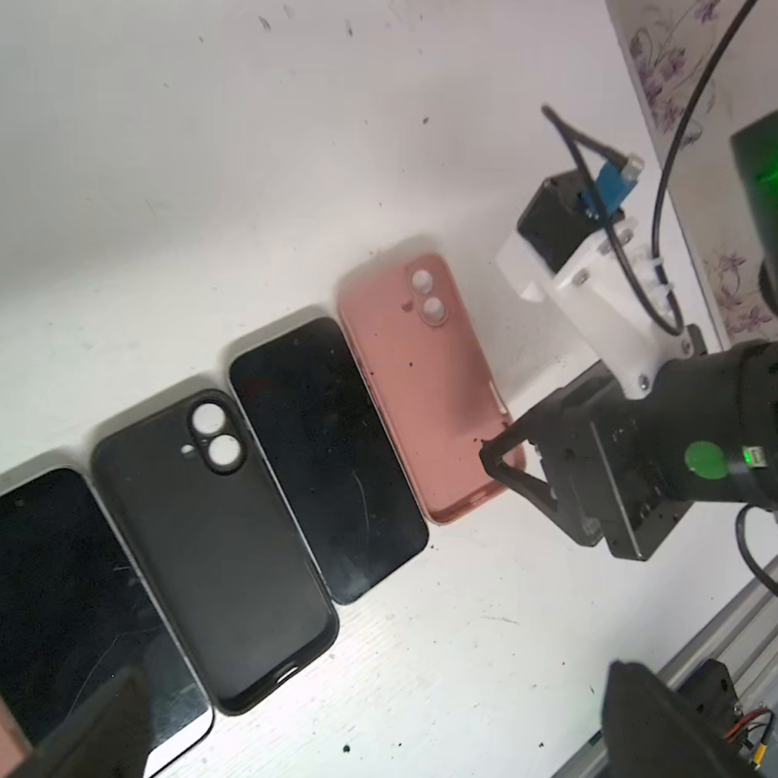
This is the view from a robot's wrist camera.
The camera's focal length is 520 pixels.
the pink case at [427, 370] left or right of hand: Right
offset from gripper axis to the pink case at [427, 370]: 32 millimeters right, then 45 millimeters down
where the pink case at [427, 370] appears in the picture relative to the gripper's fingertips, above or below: Above
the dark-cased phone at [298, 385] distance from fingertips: 216 millimeters
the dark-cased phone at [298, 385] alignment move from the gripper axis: 45 millimeters left, then 38 millimeters down
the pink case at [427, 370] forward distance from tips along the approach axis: 244 millimeters
